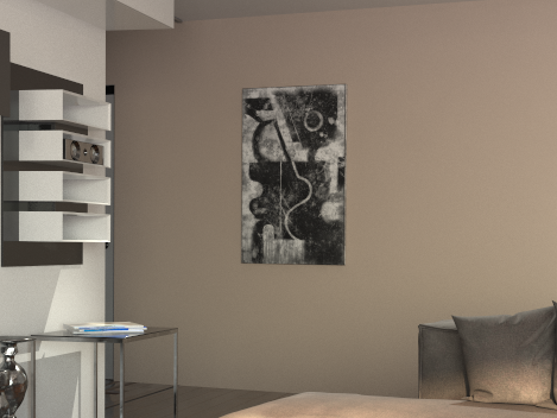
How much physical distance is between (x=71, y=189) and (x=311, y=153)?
1.99m

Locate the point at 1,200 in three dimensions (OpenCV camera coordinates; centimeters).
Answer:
(-120, -3, 479)

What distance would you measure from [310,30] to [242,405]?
246 cm

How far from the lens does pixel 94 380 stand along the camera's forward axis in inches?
214

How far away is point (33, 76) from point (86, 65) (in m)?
0.52

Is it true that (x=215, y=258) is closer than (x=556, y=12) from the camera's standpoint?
No

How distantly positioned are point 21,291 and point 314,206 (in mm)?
2405

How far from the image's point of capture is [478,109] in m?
6.39

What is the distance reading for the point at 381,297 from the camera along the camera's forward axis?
21.8 ft

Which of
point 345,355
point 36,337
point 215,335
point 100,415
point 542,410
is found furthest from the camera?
point 215,335

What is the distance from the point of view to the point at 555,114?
20.2ft

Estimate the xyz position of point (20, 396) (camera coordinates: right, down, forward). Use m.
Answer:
(-1.05, 0.77, 4.43)

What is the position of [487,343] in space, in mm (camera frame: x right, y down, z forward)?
(760, 490, 3734)

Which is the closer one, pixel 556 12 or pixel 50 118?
pixel 50 118

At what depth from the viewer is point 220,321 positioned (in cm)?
718

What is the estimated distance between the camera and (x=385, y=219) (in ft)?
21.8

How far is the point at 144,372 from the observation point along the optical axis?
24.5 ft

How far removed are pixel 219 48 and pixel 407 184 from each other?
1.66m

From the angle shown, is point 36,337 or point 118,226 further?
point 118,226

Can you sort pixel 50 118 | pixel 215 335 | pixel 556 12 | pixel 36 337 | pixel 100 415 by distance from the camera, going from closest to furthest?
pixel 36 337
pixel 50 118
pixel 100 415
pixel 556 12
pixel 215 335

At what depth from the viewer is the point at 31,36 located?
505 centimetres

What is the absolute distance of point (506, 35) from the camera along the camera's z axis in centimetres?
633

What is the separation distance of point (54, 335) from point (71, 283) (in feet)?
1.75
